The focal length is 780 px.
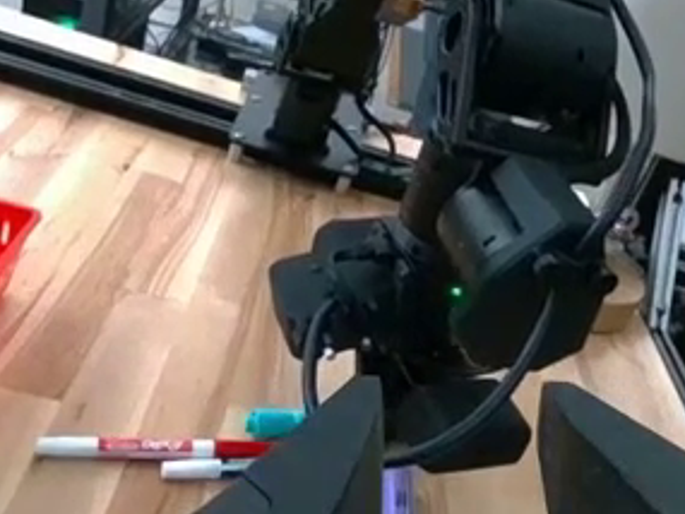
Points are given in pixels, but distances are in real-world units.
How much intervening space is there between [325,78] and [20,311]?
36.3 centimetres

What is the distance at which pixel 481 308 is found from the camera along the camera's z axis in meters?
0.313

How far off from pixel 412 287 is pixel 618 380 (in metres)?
0.317

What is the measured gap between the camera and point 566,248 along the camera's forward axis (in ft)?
1.006

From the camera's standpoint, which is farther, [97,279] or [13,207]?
[97,279]

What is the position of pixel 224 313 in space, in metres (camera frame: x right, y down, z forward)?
(-0.082, 0.040, 0.555)

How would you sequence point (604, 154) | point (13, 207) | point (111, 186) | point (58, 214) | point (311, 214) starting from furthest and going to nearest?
point (311, 214) > point (111, 186) > point (58, 214) > point (13, 207) > point (604, 154)

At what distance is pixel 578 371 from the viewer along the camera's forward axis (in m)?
0.626

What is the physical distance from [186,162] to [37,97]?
15.4 cm

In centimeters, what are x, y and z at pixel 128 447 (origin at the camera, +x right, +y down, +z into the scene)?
(-11.3, 10.2, 42.2)

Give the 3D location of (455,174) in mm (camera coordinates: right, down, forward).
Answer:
(52, -38, 355)

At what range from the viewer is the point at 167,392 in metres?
0.475

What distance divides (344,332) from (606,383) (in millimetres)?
319

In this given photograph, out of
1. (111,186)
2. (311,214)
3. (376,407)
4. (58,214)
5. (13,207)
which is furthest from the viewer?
(311,214)

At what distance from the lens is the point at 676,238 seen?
2.479 feet

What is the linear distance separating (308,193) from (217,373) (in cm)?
28.6

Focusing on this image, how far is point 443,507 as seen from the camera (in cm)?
45.7

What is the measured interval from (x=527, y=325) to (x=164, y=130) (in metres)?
0.540

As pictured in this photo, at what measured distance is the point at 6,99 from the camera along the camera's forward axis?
0.730 m

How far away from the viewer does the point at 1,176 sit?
0.623m

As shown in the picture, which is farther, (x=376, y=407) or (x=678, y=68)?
(x=678, y=68)

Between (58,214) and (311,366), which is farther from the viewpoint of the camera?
(58,214)

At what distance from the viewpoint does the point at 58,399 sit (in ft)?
1.461
